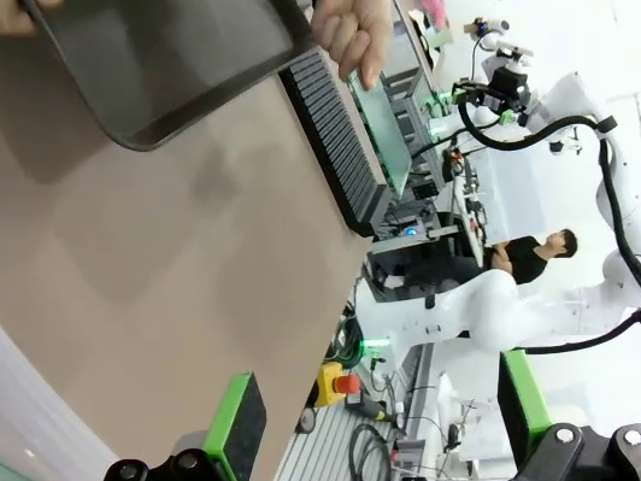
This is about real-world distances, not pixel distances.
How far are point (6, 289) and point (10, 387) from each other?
4.04 inches

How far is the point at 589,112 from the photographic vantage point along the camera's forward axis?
74.7 cm

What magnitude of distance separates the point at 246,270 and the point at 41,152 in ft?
0.96

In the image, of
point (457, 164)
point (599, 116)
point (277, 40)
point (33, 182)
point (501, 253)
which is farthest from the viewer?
point (501, 253)

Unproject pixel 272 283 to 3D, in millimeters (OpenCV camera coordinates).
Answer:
(-65, 59, 588)

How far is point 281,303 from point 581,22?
13.661 ft

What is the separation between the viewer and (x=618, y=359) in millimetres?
2662

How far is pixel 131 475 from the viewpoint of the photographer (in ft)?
0.29

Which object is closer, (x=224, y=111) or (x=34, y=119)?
(x=34, y=119)

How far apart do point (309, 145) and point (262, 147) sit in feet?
0.50

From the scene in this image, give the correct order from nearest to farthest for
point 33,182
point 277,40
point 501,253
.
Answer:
point 33,182 < point 277,40 < point 501,253

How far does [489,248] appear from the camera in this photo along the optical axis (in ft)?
10.46

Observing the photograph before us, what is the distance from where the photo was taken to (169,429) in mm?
379

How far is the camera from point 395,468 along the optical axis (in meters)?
1.10

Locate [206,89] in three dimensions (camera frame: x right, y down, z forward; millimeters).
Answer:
(-112, -148, 403)

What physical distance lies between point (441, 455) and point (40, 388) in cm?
128.3

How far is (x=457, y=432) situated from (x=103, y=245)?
1289 mm

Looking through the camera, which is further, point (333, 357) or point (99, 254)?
point (333, 357)

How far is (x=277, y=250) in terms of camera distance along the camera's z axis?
0.62 metres

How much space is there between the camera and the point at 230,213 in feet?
1.76

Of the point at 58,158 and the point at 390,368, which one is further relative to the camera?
the point at 390,368

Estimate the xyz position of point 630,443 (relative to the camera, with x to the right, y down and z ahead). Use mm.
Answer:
(75, 49, 79)

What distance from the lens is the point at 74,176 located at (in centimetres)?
34.6
